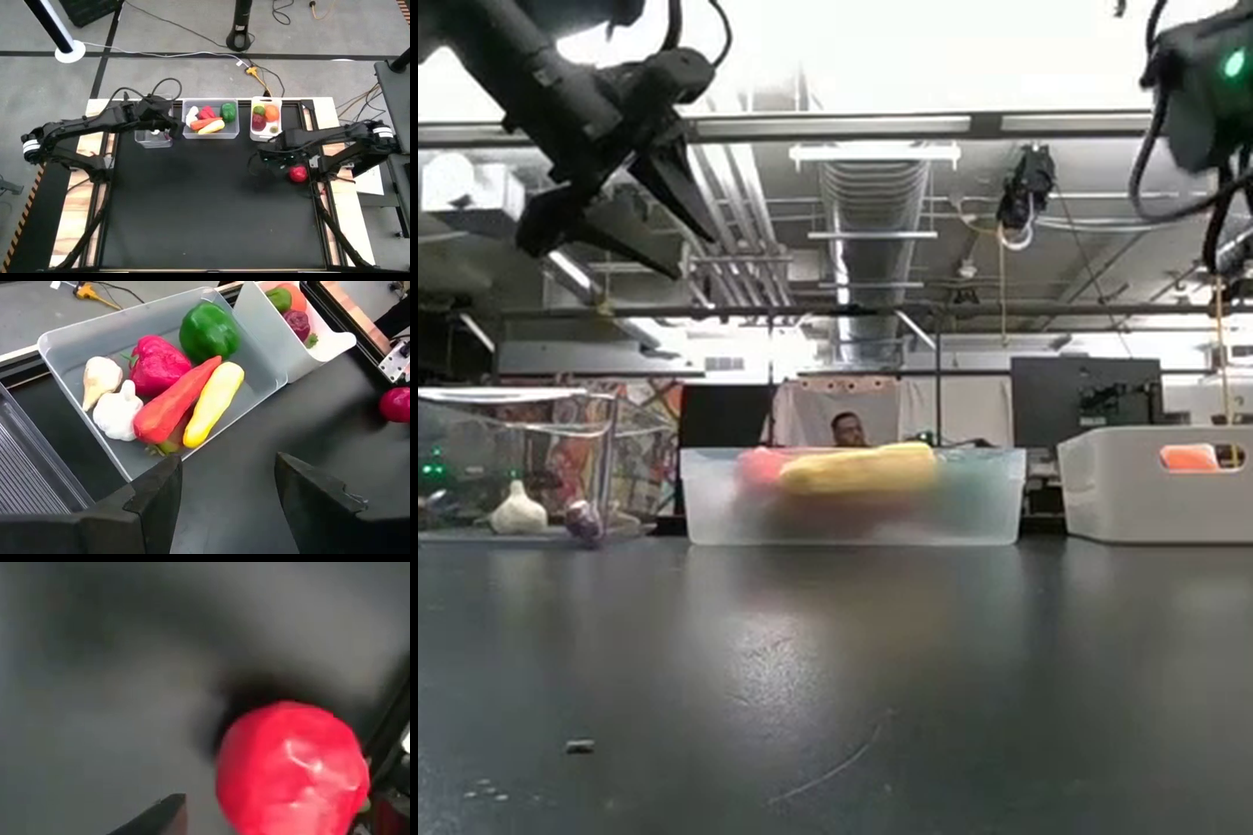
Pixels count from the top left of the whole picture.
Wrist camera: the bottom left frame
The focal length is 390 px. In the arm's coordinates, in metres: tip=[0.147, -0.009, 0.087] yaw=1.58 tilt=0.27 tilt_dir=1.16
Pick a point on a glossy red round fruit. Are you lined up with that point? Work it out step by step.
Glossy red round fruit: pixel (293, 781)
Where the gripper would land: (227, 699)
Gap right in the picture ≈ 0.016 m
Gap up in the picture ≈ -0.016 m
Picture right, in the arm's axes = (cos(yaw), sin(yaw)) = (cos(1.58), sin(1.58)) = (-0.009, 1.000)
Picture up, in the arm's axes = (-sin(yaw), cos(yaw)) = (-1.000, -0.009)
Move = gap right · picture right + gap up · picture up = 0.016 · (-0.009, 1.000) + (-0.016) · (-1.000, -0.009) = (0.016, 0.016) m
Target = tip + move = (0.147, -0.009) + (0.016, 0.016) = (0.163, 0.007) m
Length of the move = √(0.016² + 0.016²) = 0.023 m
Lined up (within 0.02 m)? 0.023 ≥ 0.02, so no
